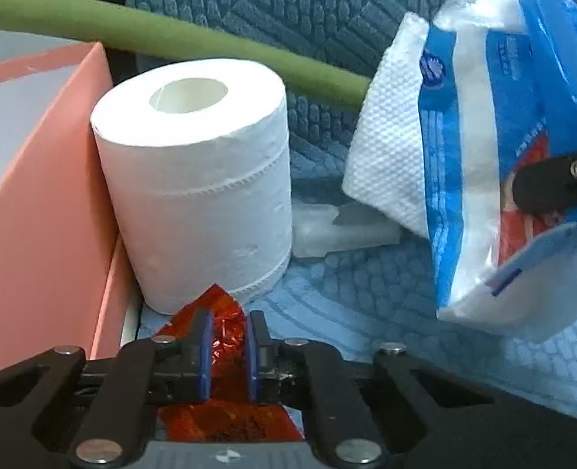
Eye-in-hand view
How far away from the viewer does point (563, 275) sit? About 14.1 cm
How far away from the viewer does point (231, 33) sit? About 25.5 cm
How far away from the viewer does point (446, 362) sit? About 20.1 cm
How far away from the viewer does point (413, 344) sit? About 21.0 cm
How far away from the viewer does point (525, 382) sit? About 18.9 cm
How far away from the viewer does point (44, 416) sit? About 6.4 cm
